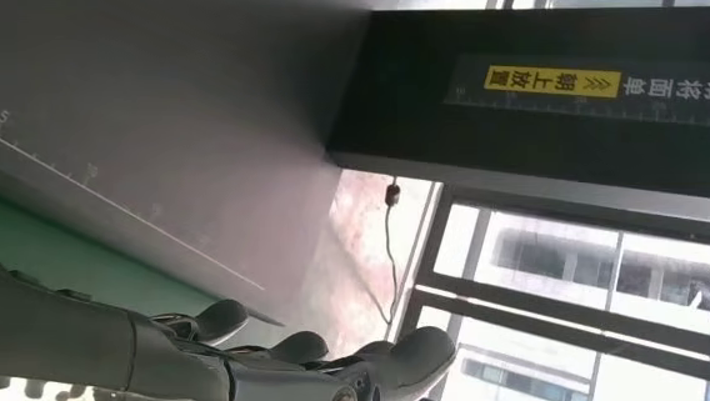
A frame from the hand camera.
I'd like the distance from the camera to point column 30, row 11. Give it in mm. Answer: 208 millimetres
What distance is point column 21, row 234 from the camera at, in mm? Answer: 236 millimetres
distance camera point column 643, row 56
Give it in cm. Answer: 39.2 centimetres
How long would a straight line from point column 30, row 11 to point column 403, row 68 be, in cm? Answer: 30.5 centimetres
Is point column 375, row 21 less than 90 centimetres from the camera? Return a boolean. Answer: true
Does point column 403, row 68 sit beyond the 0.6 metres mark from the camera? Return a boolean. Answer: false
